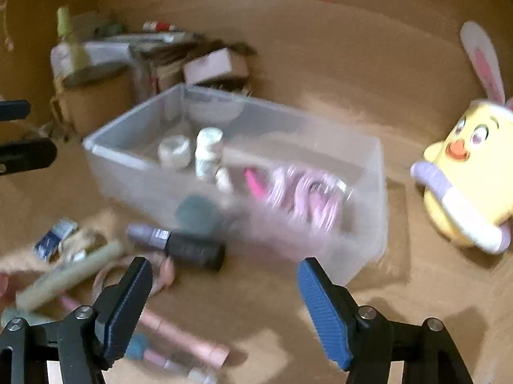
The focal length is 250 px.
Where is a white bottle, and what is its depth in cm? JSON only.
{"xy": [211, 138], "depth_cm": 25.3}
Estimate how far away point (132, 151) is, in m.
0.27
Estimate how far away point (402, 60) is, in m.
0.24
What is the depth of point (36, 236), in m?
0.22
